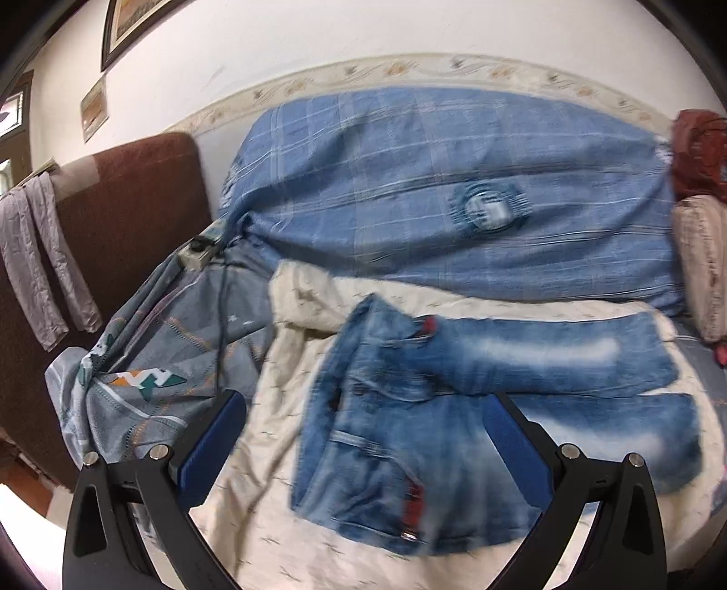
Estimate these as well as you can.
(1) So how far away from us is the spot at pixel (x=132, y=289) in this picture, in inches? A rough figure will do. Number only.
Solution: 22
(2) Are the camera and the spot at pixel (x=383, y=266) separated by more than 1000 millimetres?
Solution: No
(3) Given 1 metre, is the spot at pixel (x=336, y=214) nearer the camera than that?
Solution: Yes
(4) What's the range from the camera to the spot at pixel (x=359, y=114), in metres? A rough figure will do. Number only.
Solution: 0.44
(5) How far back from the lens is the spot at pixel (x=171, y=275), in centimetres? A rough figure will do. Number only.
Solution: 43
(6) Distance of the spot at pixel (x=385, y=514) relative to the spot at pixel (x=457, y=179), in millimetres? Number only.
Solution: 518
